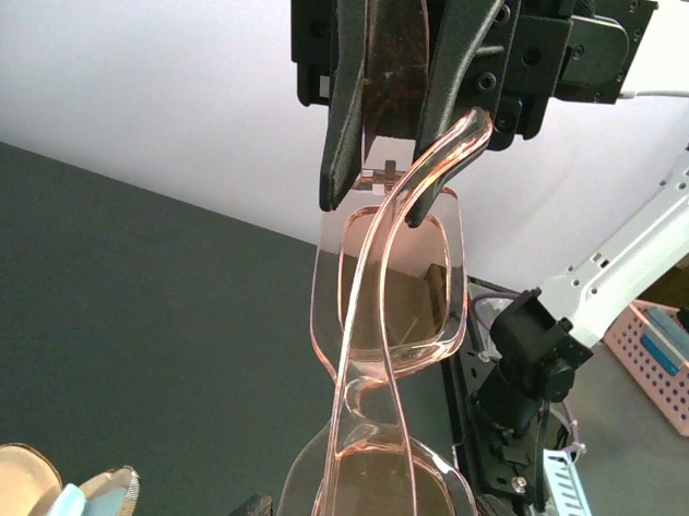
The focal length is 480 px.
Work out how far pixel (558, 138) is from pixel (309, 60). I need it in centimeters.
I get 59.4 centimeters.

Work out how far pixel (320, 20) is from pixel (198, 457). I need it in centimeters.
I get 33.1 centimeters.

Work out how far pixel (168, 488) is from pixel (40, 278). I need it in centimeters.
I get 26.2 centimeters.

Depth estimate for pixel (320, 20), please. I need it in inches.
7.2 inches from the camera.

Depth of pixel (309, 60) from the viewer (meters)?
The camera is 0.189 meters from pixel (309, 60).

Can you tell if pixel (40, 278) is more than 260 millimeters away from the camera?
yes

